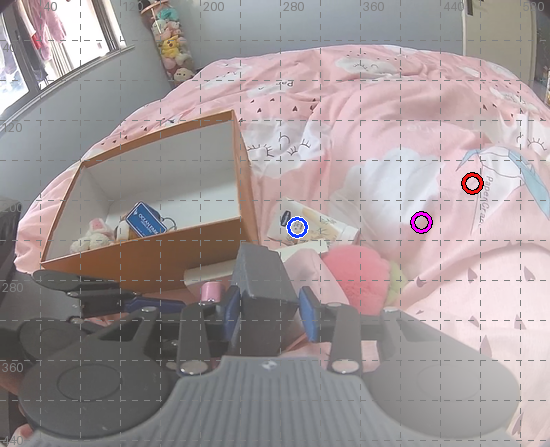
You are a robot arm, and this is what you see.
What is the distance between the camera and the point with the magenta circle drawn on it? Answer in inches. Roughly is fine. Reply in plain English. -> Looks like 9 in.
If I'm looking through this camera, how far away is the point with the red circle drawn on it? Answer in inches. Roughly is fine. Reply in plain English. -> Roughly 7 in.
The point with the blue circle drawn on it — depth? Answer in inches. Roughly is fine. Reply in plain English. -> Approximately 13 in.
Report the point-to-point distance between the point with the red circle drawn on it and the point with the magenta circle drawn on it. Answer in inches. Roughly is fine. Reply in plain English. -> They're about 3 in apart.
